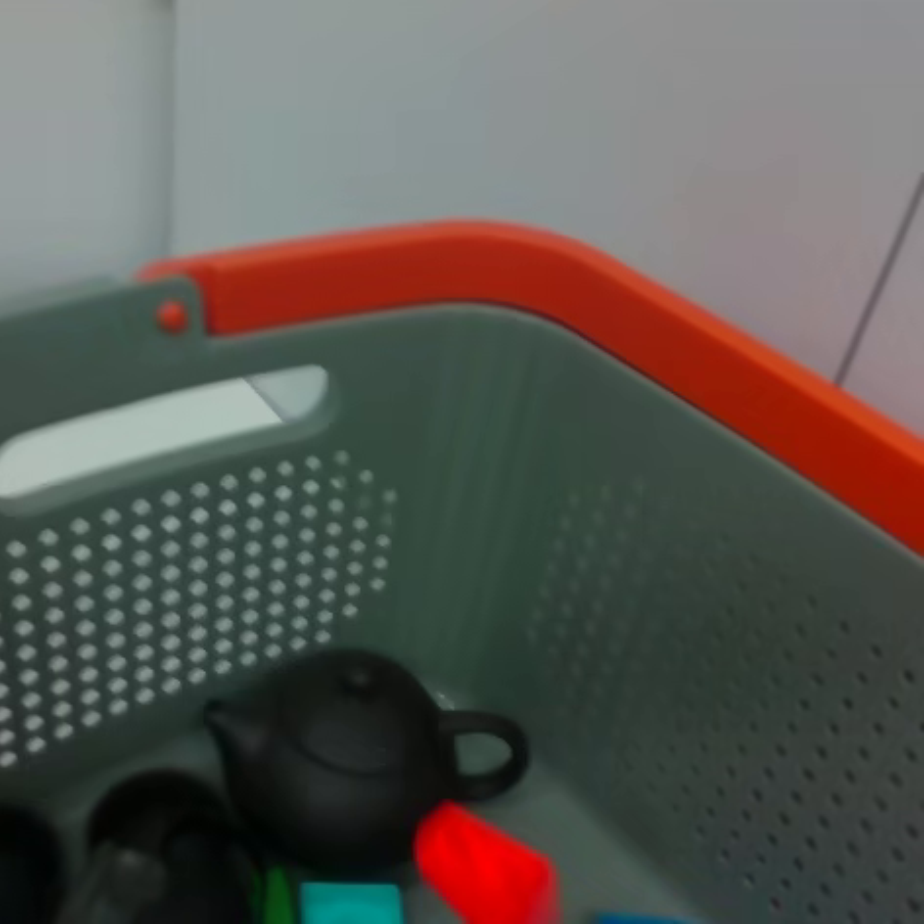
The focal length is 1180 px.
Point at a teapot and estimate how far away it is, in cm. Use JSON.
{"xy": [339, 756], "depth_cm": 37.9}
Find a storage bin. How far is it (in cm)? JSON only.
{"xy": [556, 492], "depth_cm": 39.2}
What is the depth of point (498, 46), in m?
0.43
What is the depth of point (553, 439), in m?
0.39
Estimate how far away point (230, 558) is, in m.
0.39
